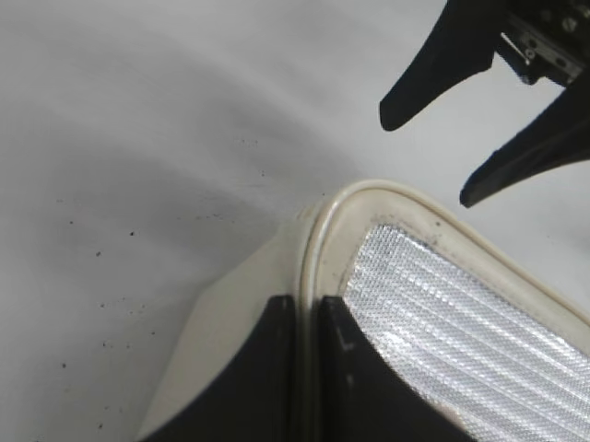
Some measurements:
Q: How far from the surface at (156, 159) is the surface at (257, 157)? Answer in inches. Round it. Use a full sentence.
A: Between the surface at (257, 157) and the surface at (156, 159), the distance is 3 inches.
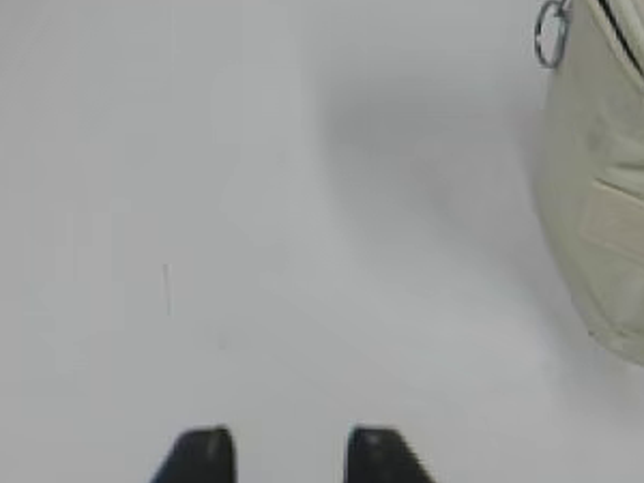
Q: How far from the surface at (44, 312) is the surface at (363, 273)? Answer in inches. Round it. Use a full sentence.
A: Between the surface at (363, 273) and the surface at (44, 312), the distance is 6 inches.
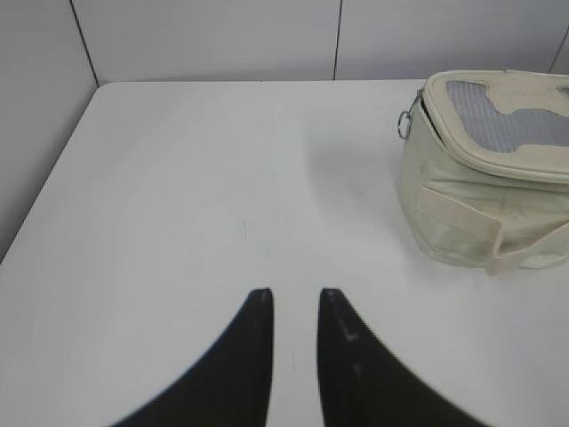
Q: How far from the surface at (152, 105) is the surface at (420, 239)? Answer in inches. Round it. Use a full sentence.
A: Between the surface at (420, 239) and the surface at (152, 105), the distance is 18 inches.
